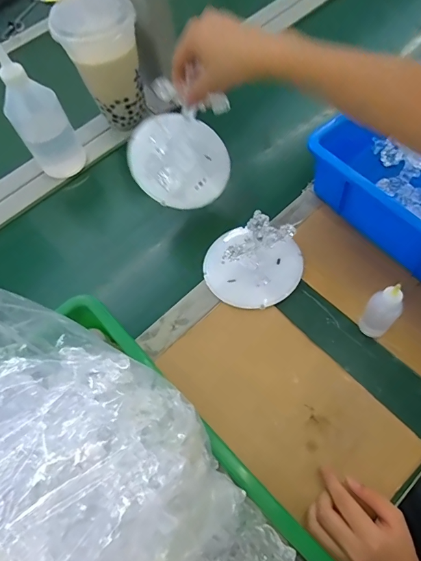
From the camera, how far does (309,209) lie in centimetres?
55.4

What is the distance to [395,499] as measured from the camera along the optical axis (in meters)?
0.377

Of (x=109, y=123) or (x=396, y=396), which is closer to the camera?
(x=396, y=396)

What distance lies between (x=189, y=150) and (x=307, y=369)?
317 millimetres

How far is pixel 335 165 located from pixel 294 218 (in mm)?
103

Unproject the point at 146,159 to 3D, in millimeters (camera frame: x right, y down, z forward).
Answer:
(-79, -152, 499)

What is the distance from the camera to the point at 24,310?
329 mm

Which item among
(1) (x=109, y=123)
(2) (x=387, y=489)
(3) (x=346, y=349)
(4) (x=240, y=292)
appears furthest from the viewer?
(1) (x=109, y=123)

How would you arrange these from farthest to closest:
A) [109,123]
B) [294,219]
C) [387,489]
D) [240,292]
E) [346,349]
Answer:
[109,123] → [294,219] → [240,292] → [346,349] → [387,489]

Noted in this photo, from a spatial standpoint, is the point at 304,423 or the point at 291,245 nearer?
the point at 304,423

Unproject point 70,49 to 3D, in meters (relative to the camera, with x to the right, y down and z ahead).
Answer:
(-0.189, -0.315, 0.561)

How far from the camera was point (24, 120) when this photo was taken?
0.556 m

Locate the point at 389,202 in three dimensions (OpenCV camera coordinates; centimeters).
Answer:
(20.3, -8.8, 42.8)

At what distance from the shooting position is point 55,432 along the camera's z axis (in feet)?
0.900

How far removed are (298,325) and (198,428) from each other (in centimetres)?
20.7

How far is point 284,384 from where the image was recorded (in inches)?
16.91

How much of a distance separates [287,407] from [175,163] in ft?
1.100

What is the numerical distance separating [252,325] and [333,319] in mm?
104

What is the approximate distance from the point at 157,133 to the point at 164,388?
325mm

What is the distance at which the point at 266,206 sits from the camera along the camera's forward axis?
68.8cm

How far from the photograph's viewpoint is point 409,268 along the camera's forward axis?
1.567 feet

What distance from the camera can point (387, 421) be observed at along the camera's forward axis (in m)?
0.402

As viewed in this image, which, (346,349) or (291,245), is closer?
(346,349)
